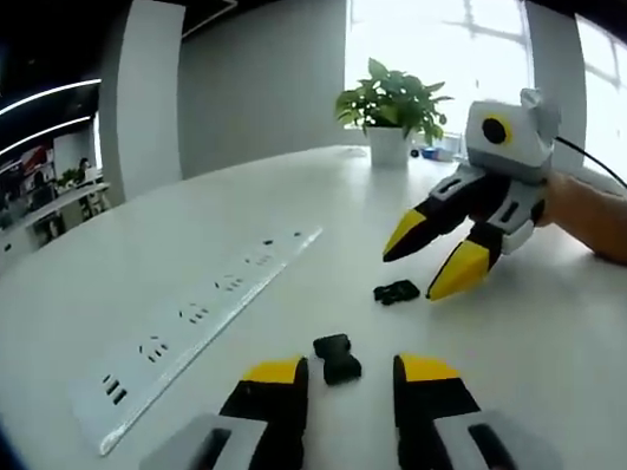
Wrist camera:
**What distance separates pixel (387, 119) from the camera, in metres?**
0.686 metres

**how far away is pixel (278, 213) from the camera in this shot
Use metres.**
0.349 metres

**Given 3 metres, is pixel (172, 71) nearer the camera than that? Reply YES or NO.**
YES

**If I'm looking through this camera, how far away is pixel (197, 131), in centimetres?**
252.8 centimetres

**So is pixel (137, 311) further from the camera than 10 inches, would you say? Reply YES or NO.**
NO

